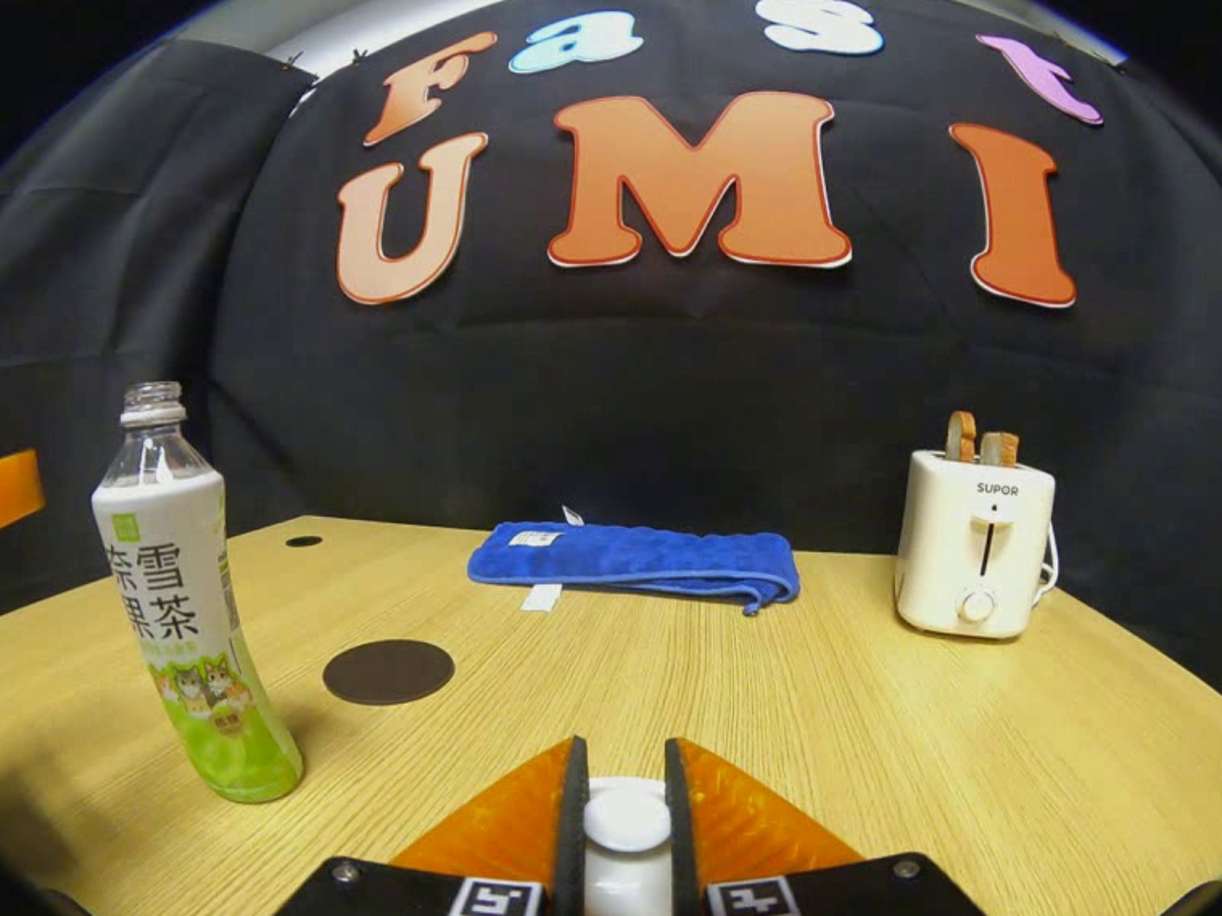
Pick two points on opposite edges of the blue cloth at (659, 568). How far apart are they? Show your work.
Physical size ≈ 35.7 cm
Edges: (471, 559), (797, 576)
Size in pixels = √((797 − 471)² + (576 − 559)²) = 326 px
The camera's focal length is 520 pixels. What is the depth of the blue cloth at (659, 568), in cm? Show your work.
Depth = focal length × physical size ÷ size in pixels = 520 × 35.7 ÷ 326 = 56.9 cm
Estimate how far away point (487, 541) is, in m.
0.64
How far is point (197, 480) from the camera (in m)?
0.14
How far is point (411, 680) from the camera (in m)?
0.31
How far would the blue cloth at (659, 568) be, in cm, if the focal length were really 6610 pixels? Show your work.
Depth = focal length × physical size ÷ size in pixels = 6610 × 35.7 ÷ 326 = 723.9 cm
